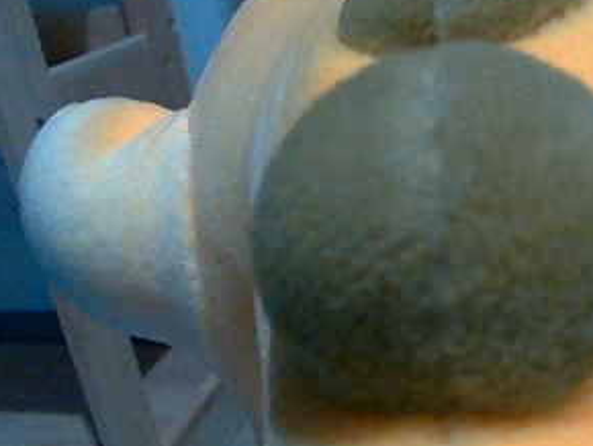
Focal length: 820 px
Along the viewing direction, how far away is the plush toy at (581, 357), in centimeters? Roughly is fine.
6 cm.
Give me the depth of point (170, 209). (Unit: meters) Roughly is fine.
0.13 m.
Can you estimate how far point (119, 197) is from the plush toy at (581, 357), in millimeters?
95 mm.
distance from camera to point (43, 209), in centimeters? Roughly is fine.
15 cm.
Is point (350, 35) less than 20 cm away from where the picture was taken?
Yes.
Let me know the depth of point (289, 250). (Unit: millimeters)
61 mm.
